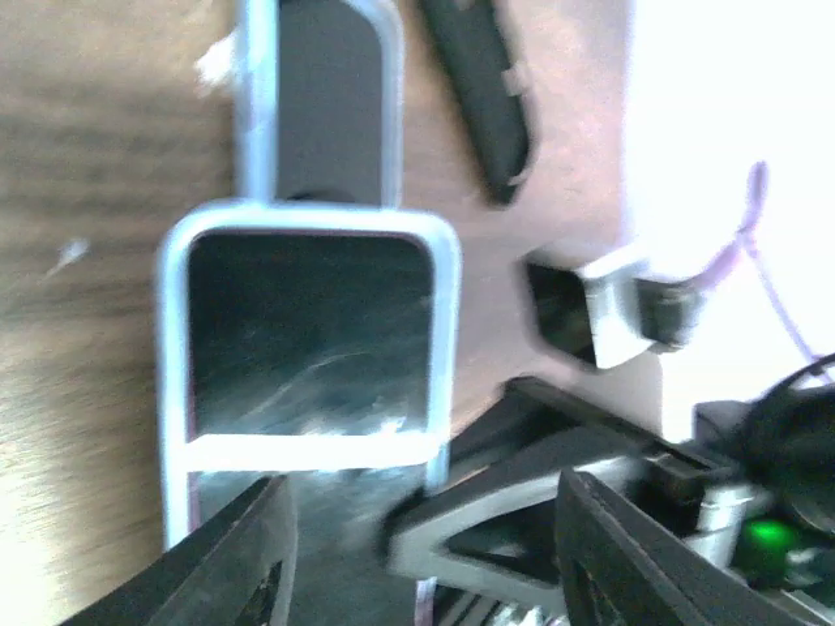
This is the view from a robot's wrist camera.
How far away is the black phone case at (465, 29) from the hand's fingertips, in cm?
Approx. 27.6 centimeters.

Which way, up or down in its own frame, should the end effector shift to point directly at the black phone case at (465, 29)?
Up.

